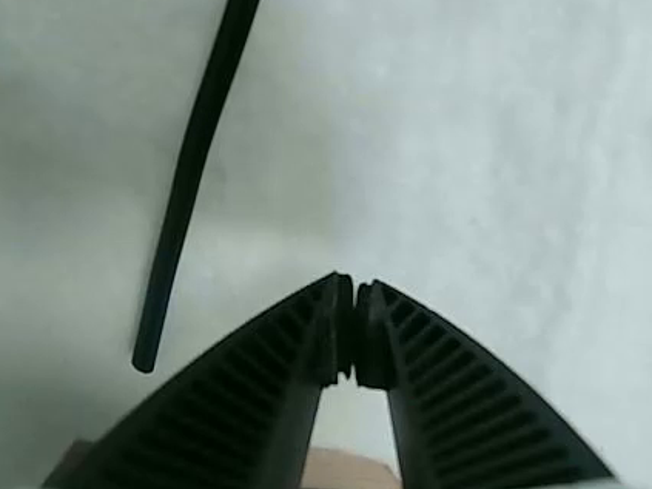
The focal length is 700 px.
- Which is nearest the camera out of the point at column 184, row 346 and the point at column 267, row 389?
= point at column 267, row 389
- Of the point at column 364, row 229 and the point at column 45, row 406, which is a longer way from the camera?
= point at column 45, row 406
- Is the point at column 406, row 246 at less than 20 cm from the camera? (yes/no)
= Yes.
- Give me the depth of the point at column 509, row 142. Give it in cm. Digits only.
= 12.6
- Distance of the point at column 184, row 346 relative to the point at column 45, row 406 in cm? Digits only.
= 3.9
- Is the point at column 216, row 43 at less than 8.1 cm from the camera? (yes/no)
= No.
